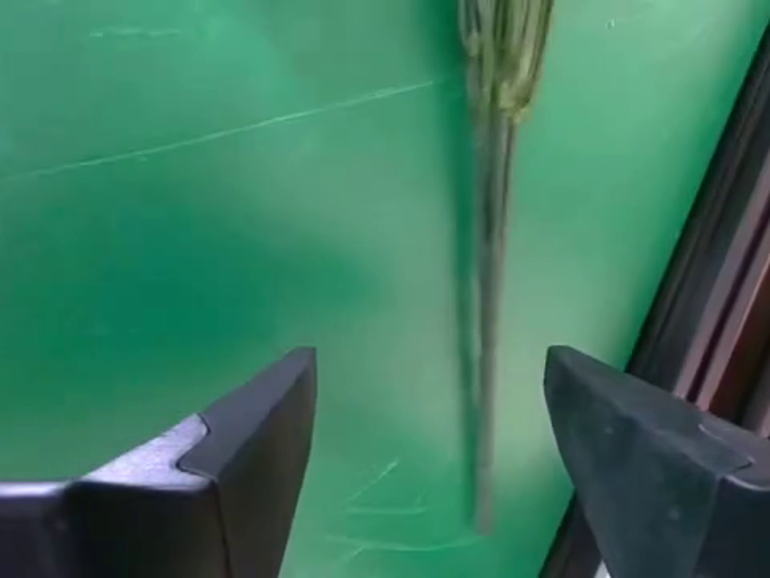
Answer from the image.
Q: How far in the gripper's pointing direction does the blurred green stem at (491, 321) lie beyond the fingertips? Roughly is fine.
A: The blurred green stem at (491, 321): 5 centimeters.
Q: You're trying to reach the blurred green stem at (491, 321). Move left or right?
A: Right.
